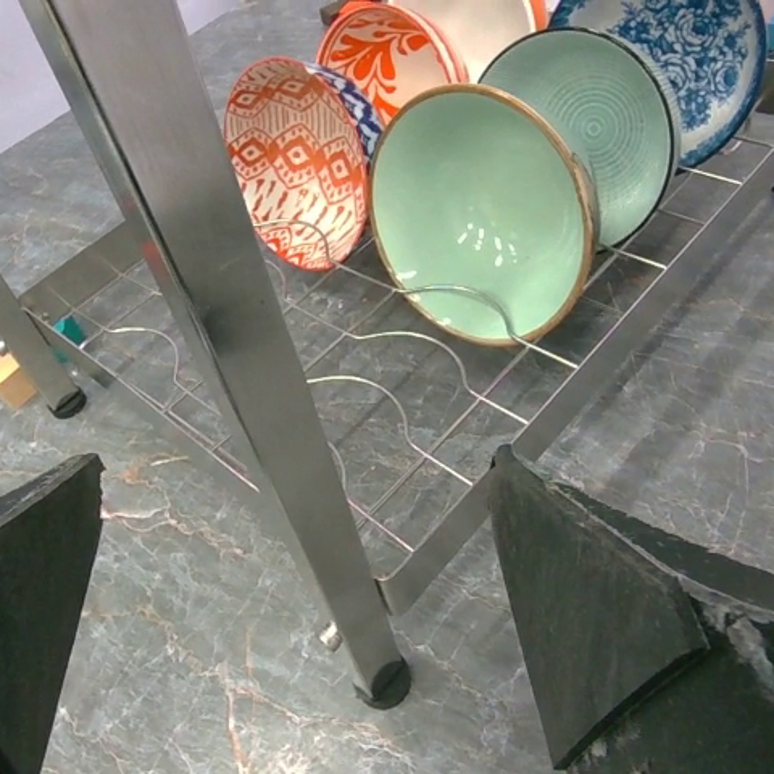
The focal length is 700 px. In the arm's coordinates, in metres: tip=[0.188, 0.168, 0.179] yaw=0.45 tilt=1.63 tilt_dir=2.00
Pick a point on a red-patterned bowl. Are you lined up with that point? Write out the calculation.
Red-patterned bowl: pixel (297, 153)
Spot straight below the gripper: (400, 722)
Offset right in the picture ≈ -0.023 m
Offset up in the picture ≈ 0.312 m
Picture right, in the arm's axes = (cos(yaw), sin(yaw)) = (cos(0.45), sin(0.45)) = (0.900, 0.435)
Picture up, in the arm's axes = (-sin(yaw), cos(yaw)) = (-0.435, 0.900)
Move = offset right * picture right + offset up * picture up = -0.023 * (0.900, 0.435) + 0.312 * (-0.435, 0.900) = (-0.156, 0.271) m
New position = tip + move = (0.188, 0.168) + (-0.156, 0.271) = (0.032, 0.439) m
Distance to move = sqrt((-0.156)^2 + 0.271^2) = 0.313 m
Lined up (within 0.02 m)? 0.313 >= 0.02, so no
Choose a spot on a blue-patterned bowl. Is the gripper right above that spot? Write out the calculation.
Blue-patterned bowl: pixel (700, 36)
Spot straight below the gripper: (400, 722)
Offset right in the picture ≈ 0.209 m
Offset up in the picture ≈ 0.308 m
Picture right, in the arm's axes = (cos(yaw), sin(yaw)) = (cos(0.45), sin(0.45)) = (0.900, 0.435)
Picture up, in the arm's axes = (-sin(yaw), cos(yaw)) = (-0.435, 0.900)
Move = offset right * picture right + offset up * picture up = 0.209 * (0.900, 0.435) + 0.308 * (-0.435, 0.900) = (0.054, 0.368) m
New position = tip + move = (0.188, 0.168) + (0.054, 0.368) = (0.242, 0.536) m
Distance to move = sqrt(0.054^2 + 0.368^2) = 0.372 m
Lined up (within 0.02 m)? 0.372 >= 0.02, so no
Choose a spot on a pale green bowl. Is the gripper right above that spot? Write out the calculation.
Pale green bowl: pixel (482, 189)
Spot straight below the gripper: (400, 722)
Offset right in the picture ≈ 0.072 m
Offset up in the picture ≈ 0.200 m
Picture right, in the arm's axes = (cos(yaw), sin(yaw)) = (cos(0.45), sin(0.45)) = (0.900, 0.435)
Picture up, in the arm's axes = (-sin(yaw), cos(yaw)) = (-0.435, 0.900)
Move = offset right * picture right + offset up * picture up = 0.072 * (0.900, 0.435) + 0.200 * (-0.435, 0.900) = (-0.022, 0.211) m
New position = tip + move = (0.188, 0.168) + (-0.022, 0.211) = (0.166, 0.379) m
Distance to move = sqrt((-0.022)^2 + 0.211^2) = 0.212 m
Lined up (within 0.02 m)? 0.212 >= 0.02, so no
